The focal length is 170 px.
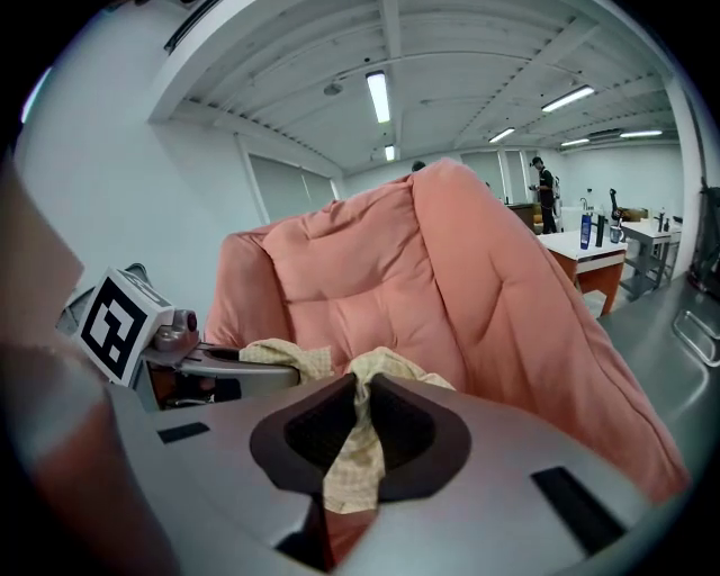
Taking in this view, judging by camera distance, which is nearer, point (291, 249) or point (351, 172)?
point (291, 249)

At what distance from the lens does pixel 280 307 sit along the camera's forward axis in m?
0.374

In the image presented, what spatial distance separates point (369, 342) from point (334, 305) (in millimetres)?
113

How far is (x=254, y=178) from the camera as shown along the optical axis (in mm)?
1734

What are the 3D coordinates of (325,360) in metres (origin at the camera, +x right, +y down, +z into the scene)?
(-0.044, 0.082, 0.184)

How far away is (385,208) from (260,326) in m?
0.367

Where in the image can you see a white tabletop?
[567, 244]

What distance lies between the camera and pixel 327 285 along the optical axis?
1.213ft

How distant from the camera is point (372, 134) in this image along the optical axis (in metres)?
3.025

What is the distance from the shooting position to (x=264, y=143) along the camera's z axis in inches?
75.97

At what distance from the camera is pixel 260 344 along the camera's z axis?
0.165 meters

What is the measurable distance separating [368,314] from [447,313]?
163mm

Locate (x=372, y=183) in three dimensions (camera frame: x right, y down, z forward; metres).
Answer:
(0.274, -3.174, 4.652)

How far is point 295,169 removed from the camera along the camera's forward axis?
9.771ft

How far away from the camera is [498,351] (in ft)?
0.692

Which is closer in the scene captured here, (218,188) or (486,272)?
(486,272)

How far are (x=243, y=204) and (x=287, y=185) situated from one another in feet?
4.641

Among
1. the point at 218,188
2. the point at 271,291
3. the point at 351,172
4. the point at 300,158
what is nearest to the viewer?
the point at 271,291
